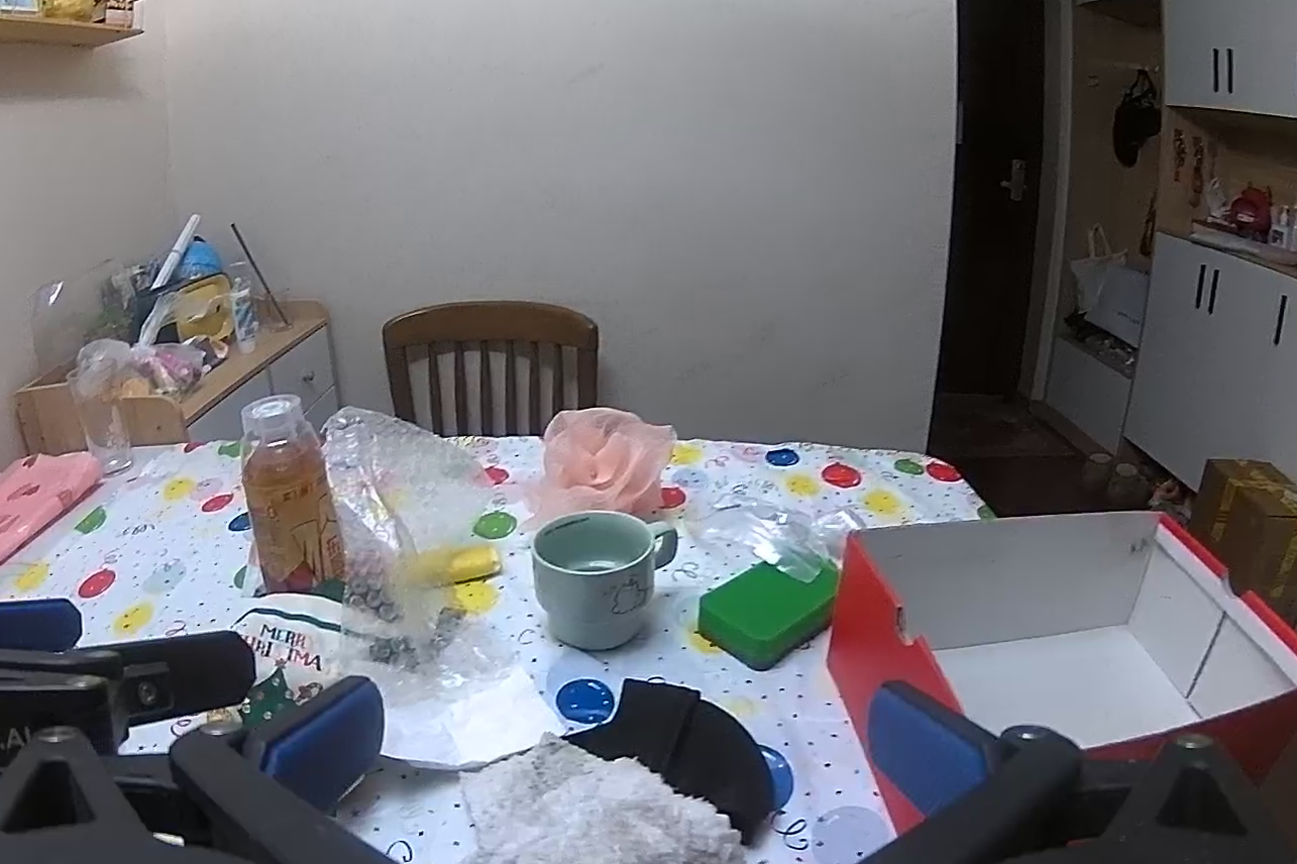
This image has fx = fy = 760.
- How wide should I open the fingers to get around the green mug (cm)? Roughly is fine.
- 8cm
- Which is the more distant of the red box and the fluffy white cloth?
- The red box
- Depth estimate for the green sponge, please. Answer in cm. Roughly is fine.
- 52cm
